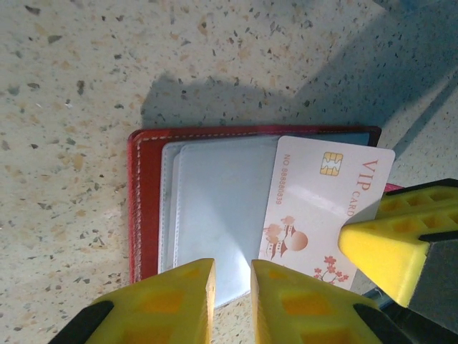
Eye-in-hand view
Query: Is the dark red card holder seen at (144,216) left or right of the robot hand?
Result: Left
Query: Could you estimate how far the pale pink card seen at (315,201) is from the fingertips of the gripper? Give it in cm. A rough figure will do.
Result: Approximately 7 cm
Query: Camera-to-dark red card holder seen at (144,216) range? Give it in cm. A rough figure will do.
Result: Approximately 11 cm
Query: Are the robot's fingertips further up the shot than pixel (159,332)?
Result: Yes
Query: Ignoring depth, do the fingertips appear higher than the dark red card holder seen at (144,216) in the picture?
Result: No
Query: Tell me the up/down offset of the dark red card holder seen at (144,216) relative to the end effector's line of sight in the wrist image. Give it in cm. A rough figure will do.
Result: 1 cm up
